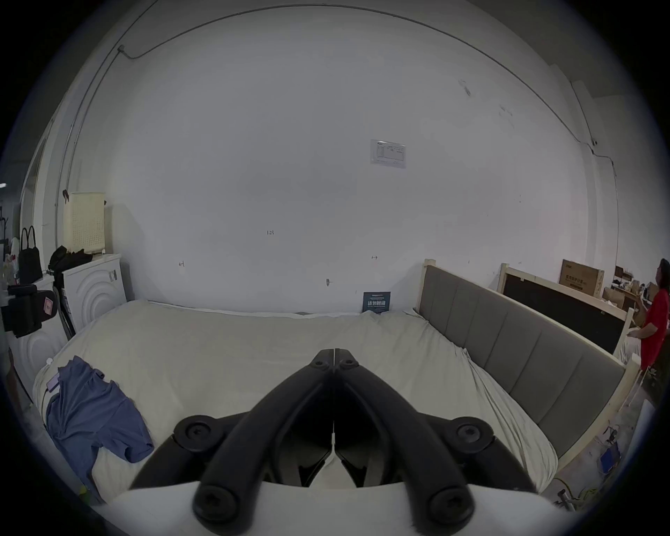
Q1. Which sits in front relative to the camera, pixel (284, 308) or pixel (486, 299)? Answer in a sentence.
A1. The closer one is pixel (486, 299).

Q2. depth of pixel (361, 317)
Measure in centimeters. Tell me briefly.
A2. About 109.6 centimeters.

Q3. How far is pixel (371, 264) from me, looking through this camera, in centimeters? Tell me briefly.
A3. Roughly 118.5 centimeters.

Q4. Tell me the distance from the viewpoint to pixel (279, 218). Measure in centimeters. Tell me briefly.
A4. Roughly 107.9 centimeters from the viewpoint.

